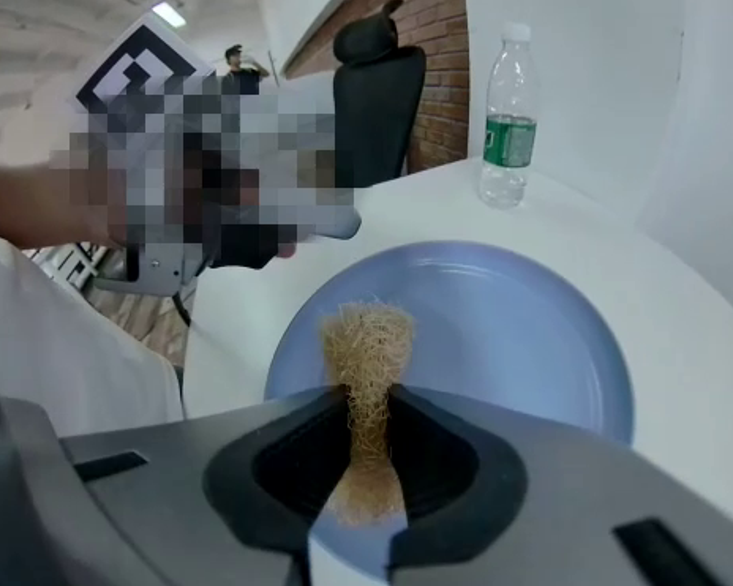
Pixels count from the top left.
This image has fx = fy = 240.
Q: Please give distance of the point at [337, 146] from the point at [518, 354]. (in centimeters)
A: 90.5
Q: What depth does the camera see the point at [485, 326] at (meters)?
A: 0.187
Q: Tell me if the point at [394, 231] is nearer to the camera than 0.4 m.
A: yes
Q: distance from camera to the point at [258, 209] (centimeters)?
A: 12.2
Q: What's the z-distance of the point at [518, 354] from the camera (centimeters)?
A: 16.5
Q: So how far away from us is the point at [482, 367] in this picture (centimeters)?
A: 16.8
